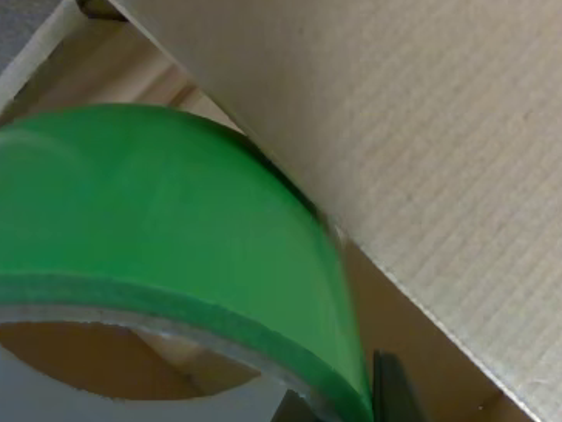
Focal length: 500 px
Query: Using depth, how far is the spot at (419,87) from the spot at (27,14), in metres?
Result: 0.161
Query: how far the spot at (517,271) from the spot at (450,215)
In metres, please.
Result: 0.018
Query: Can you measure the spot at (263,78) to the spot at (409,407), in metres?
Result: 0.059
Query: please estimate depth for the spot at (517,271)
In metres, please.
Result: 0.093
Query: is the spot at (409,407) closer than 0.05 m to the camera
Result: nope
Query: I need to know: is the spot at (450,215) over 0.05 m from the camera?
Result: yep
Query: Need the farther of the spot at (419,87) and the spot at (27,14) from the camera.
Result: spot at (27,14)
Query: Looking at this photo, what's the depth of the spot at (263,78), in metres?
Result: 0.090
